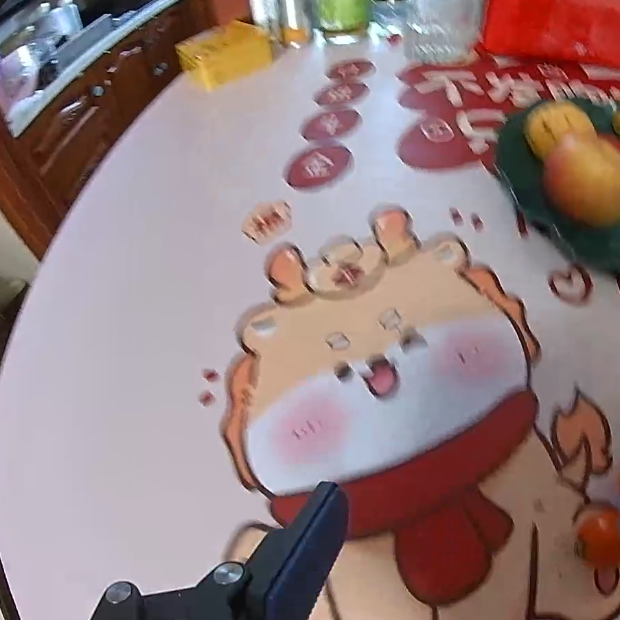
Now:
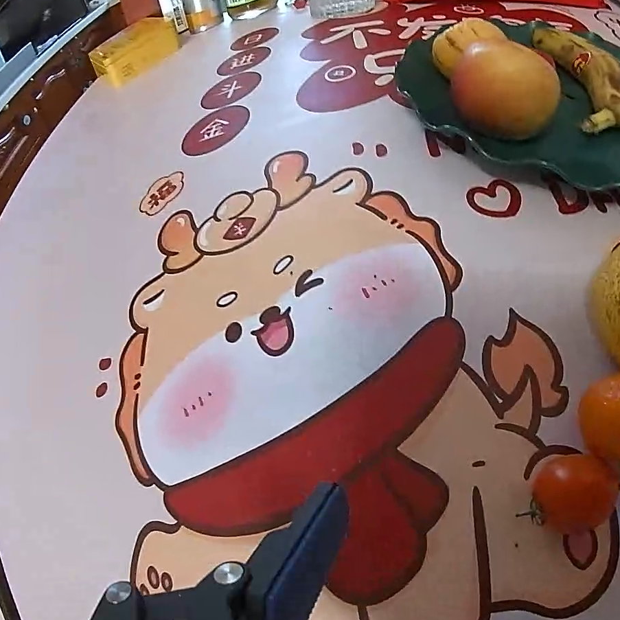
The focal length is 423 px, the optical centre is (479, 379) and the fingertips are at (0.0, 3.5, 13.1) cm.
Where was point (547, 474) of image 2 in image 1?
[590, 522]
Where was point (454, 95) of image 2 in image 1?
[546, 183]
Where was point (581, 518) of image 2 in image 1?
[611, 557]
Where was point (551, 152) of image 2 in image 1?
out of view
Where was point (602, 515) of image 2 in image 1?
out of view
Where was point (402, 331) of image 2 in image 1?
[489, 395]
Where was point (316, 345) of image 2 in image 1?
[418, 395]
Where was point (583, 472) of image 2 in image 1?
[617, 522]
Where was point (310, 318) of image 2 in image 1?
[413, 372]
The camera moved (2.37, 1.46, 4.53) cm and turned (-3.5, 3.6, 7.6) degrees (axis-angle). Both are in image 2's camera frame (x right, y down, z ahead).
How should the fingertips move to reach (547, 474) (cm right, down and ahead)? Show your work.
In image 1: (590, 522)
Lens distortion: too large to triangulate
Estimated depth ~ 13.9 cm
Right of the camera = (x - centre x) * depth / focal length = (547 - 479) * 13.9 / 423 = 2.2 cm
Down from the camera = (y - centre y) * depth / focal length = (474 - 379) * 13.9 / 423 = 3.1 cm
Offset = (right, down, depth) - fingertips = (2.2, 3.1, 13.9) - (0.0, 3.5, 13.1) = (2.2, -0.4, 0.8) cm
Would closing now pinch that exact spot? maybe
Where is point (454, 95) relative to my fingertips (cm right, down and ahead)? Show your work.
In image 1: (546, 183)
Lens distortion: too large to triangulate
Estimated depth ~ 19.5 cm
Right of the camera ~ -1.4 cm
Down from the camera ~ -15.7 cm
Offset = (right, down, depth) - fingertips = (-1.4, -15.7, 19.5) - (0.0, 3.5, 13.1) = (-1.4, -19.2, 6.4) cm
Would closing now pinch that exact spot? no
